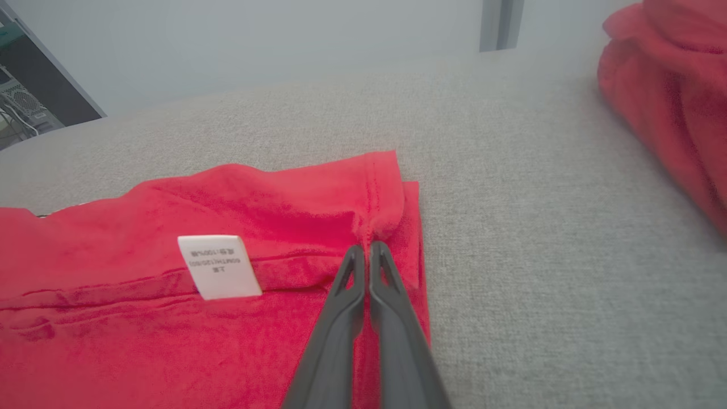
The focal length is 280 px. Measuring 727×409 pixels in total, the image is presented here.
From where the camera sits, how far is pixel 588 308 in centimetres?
10.8

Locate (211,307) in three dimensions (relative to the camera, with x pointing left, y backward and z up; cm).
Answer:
(6.8, -12.4, -3.5)

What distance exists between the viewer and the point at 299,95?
281mm

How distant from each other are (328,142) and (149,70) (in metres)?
0.695

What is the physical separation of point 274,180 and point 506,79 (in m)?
0.203

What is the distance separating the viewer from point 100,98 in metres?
0.704

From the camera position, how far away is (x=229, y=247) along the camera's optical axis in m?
0.109

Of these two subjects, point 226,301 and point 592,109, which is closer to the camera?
point 226,301

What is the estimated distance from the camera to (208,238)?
0.107m

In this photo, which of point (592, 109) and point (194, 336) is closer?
point (194, 336)

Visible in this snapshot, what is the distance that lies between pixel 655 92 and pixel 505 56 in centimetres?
14.7

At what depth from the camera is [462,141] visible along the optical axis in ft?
0.595

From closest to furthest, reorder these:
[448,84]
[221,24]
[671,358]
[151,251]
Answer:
1. [671,358]
2. [151,251]
3. [448,84]
4. [221,24]

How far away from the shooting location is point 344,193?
0.144 metres

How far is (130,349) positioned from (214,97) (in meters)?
0.310

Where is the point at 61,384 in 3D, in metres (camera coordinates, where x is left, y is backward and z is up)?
(0.134, -0.117, -0.070)

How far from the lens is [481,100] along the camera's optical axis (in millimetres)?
210

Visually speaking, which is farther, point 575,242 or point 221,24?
point 221,24

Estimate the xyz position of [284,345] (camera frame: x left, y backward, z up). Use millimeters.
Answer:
(32, -113, -48)

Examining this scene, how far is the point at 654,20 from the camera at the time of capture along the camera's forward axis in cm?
14.1

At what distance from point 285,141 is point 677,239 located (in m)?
0.236

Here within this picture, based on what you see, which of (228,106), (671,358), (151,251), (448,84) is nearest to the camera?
(671,358)

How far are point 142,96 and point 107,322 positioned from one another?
0.794 m
